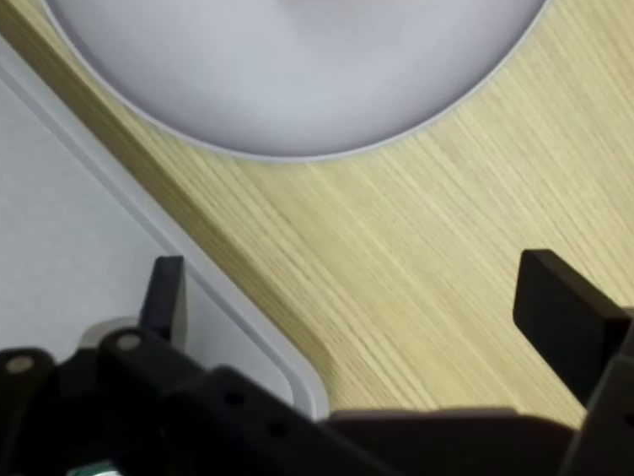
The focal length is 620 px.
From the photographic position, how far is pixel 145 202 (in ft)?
1.01

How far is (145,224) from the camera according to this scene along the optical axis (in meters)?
0.32

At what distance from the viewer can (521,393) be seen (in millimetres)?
398

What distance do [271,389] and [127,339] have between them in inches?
10.62

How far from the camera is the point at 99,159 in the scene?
0.975 feet

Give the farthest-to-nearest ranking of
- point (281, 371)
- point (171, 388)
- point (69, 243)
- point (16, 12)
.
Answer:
point (281, 371), point (69, 243), point (16, 12), point (171, 388)

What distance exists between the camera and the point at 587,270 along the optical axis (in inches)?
14.79

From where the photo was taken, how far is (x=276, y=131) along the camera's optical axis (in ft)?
1.04

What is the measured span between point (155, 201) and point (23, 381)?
8.68 inches

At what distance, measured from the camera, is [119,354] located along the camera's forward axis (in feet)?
0.34

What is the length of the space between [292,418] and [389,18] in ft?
0.86

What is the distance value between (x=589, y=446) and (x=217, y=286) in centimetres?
26.1

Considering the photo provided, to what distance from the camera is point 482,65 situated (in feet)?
1.04

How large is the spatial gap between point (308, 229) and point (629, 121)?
17.8cm

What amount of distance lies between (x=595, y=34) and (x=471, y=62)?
0.218ft

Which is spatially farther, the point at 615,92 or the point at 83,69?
the point at 615,92

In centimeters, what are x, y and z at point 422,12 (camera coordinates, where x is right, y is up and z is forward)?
(5.2, 11.2, 31.1)

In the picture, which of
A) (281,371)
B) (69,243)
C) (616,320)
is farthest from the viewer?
(281,371)

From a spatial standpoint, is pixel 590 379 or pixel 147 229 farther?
pixel 147 229

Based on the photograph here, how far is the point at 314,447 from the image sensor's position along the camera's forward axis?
0.263 ft

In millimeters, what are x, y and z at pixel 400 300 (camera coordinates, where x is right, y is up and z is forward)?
(47, -36, 366)

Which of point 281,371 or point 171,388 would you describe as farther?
point 281,371

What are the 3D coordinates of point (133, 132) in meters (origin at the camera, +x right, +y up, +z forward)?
(-0.097, 0.056, 0.313)
